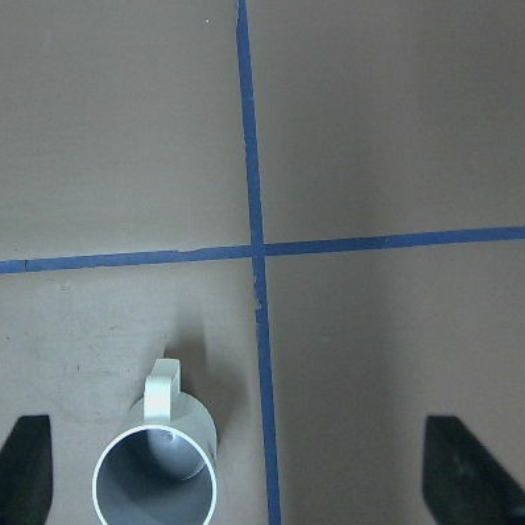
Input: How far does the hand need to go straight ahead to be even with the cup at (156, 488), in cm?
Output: 29.0 cm
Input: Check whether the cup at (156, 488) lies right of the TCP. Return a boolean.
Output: False
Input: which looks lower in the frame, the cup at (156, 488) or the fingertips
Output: The cup at (156, 488)
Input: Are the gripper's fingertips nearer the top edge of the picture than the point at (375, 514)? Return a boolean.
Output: True
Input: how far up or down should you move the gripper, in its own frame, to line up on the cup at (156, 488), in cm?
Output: Down: 19.0 cm
